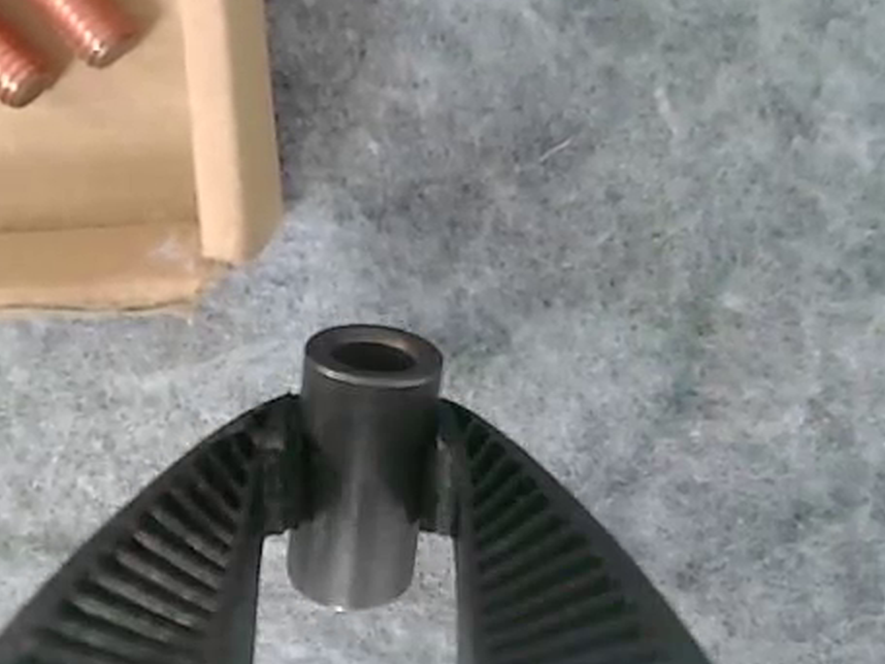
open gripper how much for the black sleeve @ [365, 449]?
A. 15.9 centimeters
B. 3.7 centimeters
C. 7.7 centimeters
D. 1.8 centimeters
D
